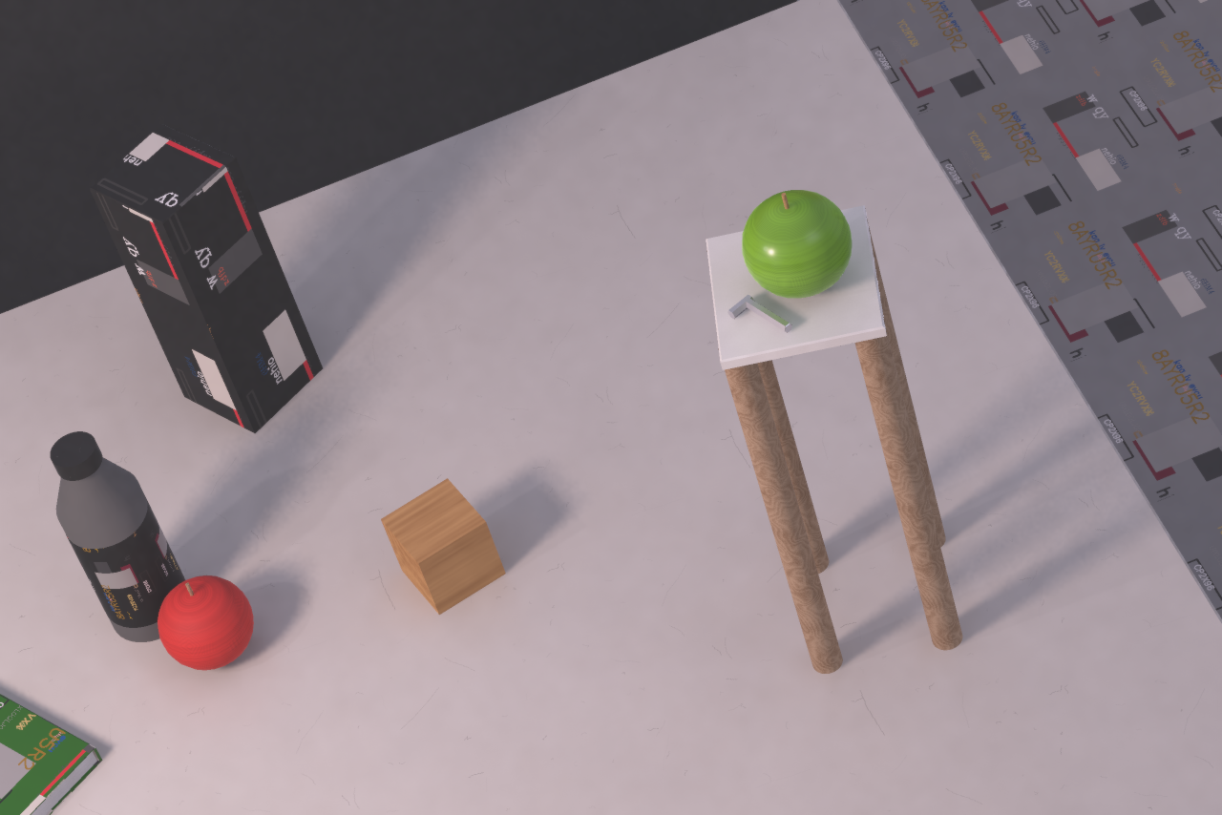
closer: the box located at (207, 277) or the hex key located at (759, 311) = the hex key
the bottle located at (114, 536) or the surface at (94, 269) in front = the bottle located at (114, 536)
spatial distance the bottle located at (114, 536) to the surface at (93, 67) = 0.57 m
